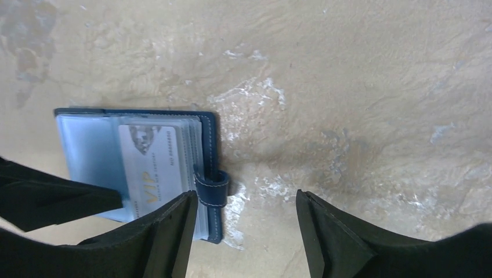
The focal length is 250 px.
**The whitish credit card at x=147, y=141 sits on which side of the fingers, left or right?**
left

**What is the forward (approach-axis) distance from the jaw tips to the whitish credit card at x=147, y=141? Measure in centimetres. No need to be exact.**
4 centimetres

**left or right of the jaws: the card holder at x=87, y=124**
left

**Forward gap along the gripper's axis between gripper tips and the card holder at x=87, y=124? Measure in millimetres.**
70 millimetres

